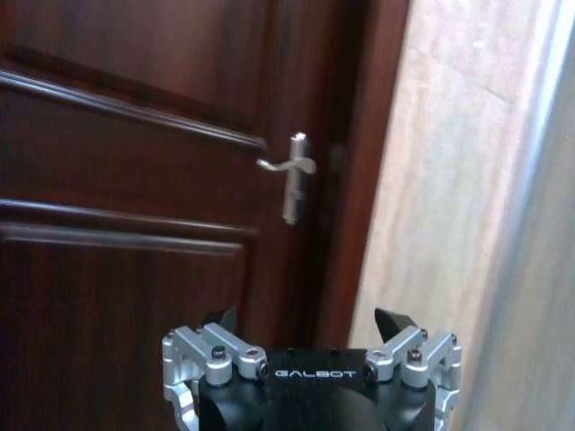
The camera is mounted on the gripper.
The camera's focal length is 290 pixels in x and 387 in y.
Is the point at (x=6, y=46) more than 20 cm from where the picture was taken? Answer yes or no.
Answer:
yes
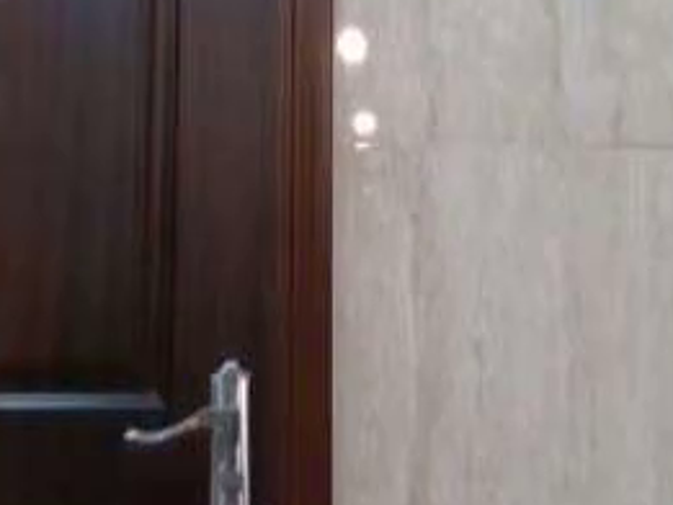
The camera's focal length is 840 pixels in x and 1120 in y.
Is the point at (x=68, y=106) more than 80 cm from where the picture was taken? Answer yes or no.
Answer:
yes
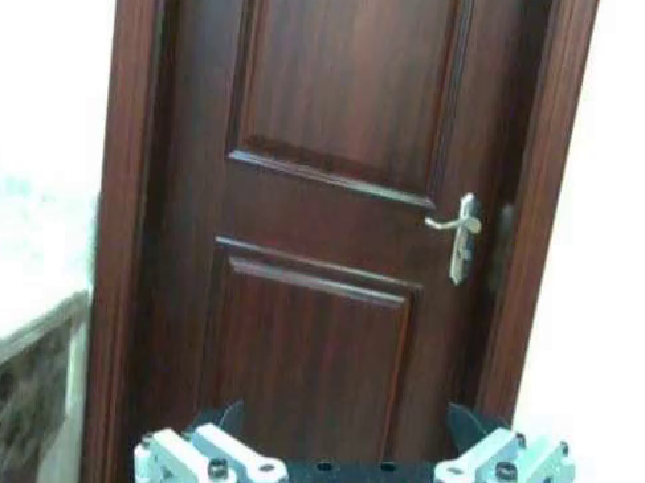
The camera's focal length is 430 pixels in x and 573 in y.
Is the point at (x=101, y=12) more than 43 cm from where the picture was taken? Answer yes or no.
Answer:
yes
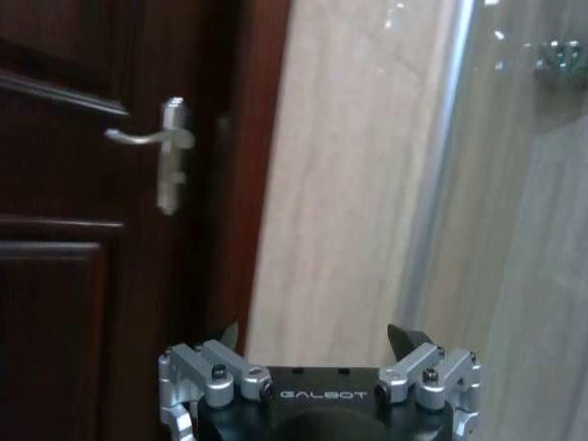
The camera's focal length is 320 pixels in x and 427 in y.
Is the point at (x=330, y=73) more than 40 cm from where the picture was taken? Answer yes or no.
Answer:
yes
